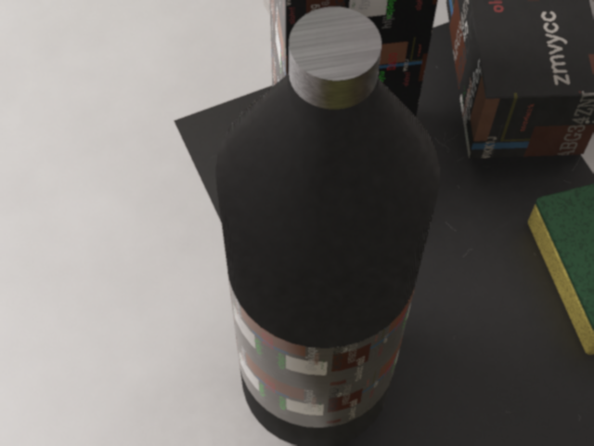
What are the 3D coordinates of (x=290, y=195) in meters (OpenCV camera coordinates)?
(-0.002, -0.010, 0.362)

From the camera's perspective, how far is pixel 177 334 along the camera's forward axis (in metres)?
0.615

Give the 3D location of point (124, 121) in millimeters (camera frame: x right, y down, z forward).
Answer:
(-117, -69, 689)

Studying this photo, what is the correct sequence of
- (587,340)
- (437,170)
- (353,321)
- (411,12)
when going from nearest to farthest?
(437,170) < (353,321) < (411,12) < (587,340)

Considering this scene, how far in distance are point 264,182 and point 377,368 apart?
0.530 ft

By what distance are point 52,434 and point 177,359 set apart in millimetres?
83

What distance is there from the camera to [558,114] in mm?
633

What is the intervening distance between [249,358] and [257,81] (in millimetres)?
260

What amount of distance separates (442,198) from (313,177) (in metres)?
0.317

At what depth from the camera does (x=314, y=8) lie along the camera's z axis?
19.14 inches

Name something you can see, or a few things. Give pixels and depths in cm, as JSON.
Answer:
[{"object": "bottle", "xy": [324, 232], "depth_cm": 36.7}]

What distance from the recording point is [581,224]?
61.7cm

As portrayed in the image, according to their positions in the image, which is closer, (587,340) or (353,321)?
(353,321)

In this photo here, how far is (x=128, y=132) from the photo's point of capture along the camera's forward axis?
68.5cm

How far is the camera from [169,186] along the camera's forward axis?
665mm

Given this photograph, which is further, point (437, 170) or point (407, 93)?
point (407, 93)

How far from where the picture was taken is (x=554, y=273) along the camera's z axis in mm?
626

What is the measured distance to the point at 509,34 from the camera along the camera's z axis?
637 mm
